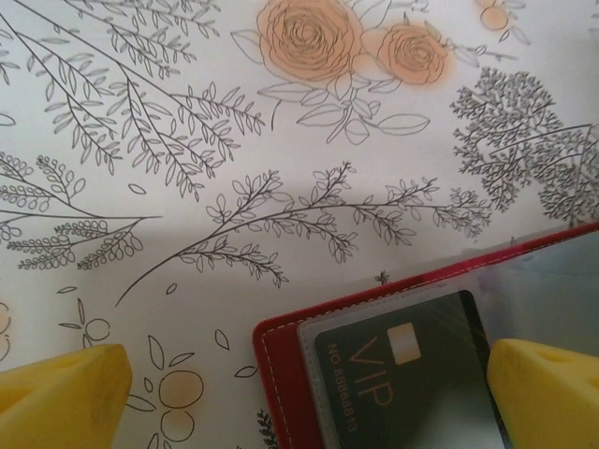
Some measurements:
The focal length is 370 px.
direct distance the floral table cover near column 187, row 140–point column 136, row 98:
2.3 cm.
direct distance the card holder near column 279, row 379–point column 474, row 257:
8.0 cm.
direct distance point column 476, row 267–point column 346, row 73:
8.4 cm.
